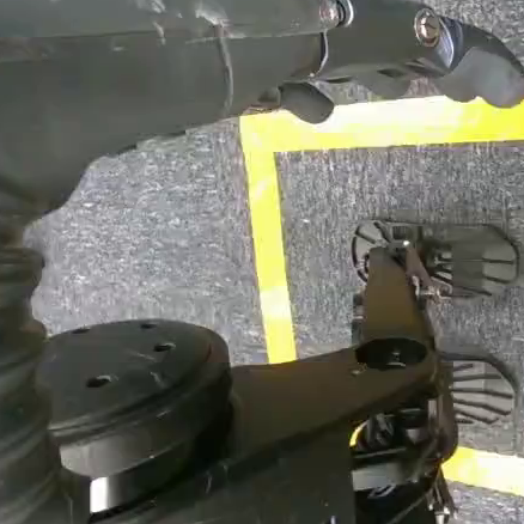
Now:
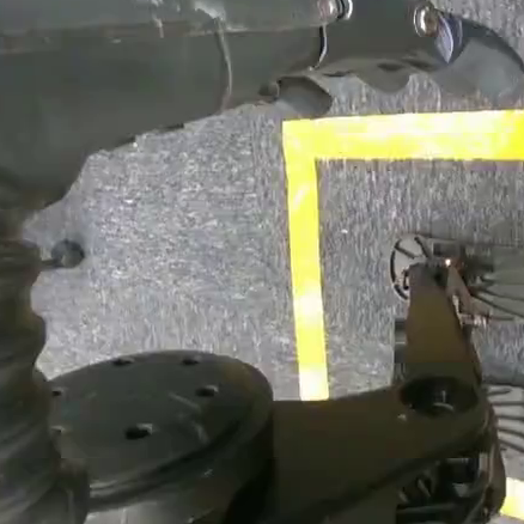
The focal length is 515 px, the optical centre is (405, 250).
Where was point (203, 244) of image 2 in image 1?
[167, 243]
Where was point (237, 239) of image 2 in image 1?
[200, 236]
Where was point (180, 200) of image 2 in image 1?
[140, 200]
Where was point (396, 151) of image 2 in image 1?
[352, 140]
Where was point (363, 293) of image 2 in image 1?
[327, 281]
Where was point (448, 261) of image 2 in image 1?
[406, 243]
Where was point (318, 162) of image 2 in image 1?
[277, 155]
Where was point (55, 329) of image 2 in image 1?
hidden
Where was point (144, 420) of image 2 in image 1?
[103, 372]
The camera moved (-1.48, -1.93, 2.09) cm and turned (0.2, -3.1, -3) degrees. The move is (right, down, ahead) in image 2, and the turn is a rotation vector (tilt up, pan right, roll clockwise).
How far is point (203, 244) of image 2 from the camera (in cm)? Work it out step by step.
Match in image 1: (167, 243)
Lens distortion: small
Corrected for the turn = (167, 243) rotated by (-0.2, 3.1, 3) degrees = (201, 233)
Parallax in y = 233 − 244 = -11 px
Pixels from centre = 233 − 250 = -17 px
Depth = (focal length × move down − pixels from centre × move ahead) / parallax = (515 × (-1.93) − (-17) × 2.09) / (-11) = (-993.95 − (-35.53)) / (-11) = -958.42 / (-11) = 87.1 cm
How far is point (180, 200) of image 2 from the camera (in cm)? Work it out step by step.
Match in image 1: (140, 200)
Lens distortion: small
Corrected for the turn = (140, 200) rotated by (-0.2, 3.1, 3) degrees = (177, 190)
Parallax in y = 190 − 200 = -10 px
Pixels from centre = 190 − 250 = -60 px
Depth = (focal length × move down − pixels from centre × move ahead) / parallax = (515 × (-1.93) − (-60) × 2.09) / (-10) = (-993.95 − (-125.4)) / (-10) = -868.55 / (-10) = 86.9 cm
